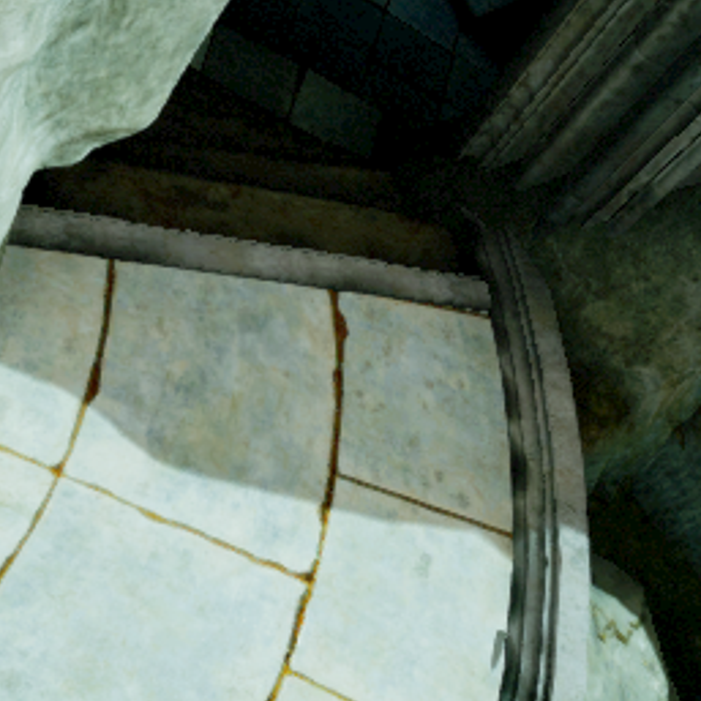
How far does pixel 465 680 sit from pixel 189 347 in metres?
2.44

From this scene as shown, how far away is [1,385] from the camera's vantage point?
14.2 feet

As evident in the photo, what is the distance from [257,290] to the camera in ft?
18.0

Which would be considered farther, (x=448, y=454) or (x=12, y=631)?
(x=448, y=454)

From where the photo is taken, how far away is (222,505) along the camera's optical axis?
14.9 ft

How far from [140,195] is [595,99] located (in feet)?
9.69

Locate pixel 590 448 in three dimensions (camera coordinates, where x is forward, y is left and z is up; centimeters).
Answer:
(629, -168, -74)

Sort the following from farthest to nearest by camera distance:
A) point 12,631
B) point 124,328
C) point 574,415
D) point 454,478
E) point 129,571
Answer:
point 574,415, point 454,478, point 124,328, point 129,571, point 12,631

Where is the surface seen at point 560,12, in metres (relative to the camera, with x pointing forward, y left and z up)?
(6.17, -1.30, 2.04)

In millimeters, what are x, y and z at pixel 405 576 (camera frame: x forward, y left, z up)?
(4849, -306, -1307)

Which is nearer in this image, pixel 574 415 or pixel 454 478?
pixel 454 478

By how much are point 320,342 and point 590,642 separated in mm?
2728

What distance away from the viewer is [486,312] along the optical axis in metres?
6.40

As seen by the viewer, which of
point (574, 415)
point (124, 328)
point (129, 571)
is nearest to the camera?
point (129, 571)

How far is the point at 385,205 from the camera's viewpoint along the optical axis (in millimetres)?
6942

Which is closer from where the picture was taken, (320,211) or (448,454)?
(448,454)

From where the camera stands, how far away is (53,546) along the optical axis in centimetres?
399

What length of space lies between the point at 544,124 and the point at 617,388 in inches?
74.1

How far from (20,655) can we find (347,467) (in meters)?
2.15

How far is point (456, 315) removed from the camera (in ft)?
20.5

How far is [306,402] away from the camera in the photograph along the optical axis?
5.20m

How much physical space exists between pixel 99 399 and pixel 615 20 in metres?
3.87

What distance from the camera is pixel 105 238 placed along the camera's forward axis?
5.11 meters
